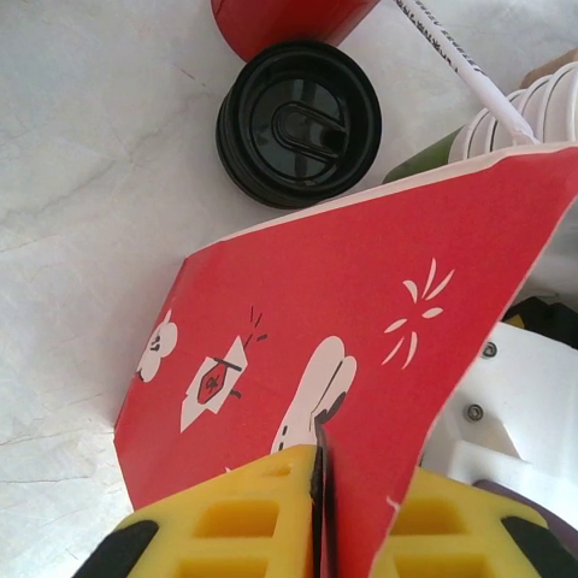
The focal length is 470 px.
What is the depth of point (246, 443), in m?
0.125
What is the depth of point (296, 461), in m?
0.080
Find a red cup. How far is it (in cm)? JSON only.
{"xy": [253, 24], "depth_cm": 28.1}
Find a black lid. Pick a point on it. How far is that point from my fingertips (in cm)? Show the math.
Where the fingertips would meet: pixel (327, 469), depth: about 9.3 cm
Black lid: pixel (299, 119), depth: about 28.4 cm
Forward = object depth - fingertip depth = 28.4 - 9.3 = 19.1 cm
Right of the fingertips: about -1.5 cm
Down from the fingertips: about -13.8 cm
Straight-line distance = sqrt(forward^2 + right^2 + down^2) = sqrt(19.1^2 + (-1.5)^2 + (-13.8)^2) = 23.6 cm
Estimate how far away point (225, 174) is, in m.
0.305
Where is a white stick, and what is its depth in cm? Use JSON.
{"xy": [507, 117], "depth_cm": 15.7}
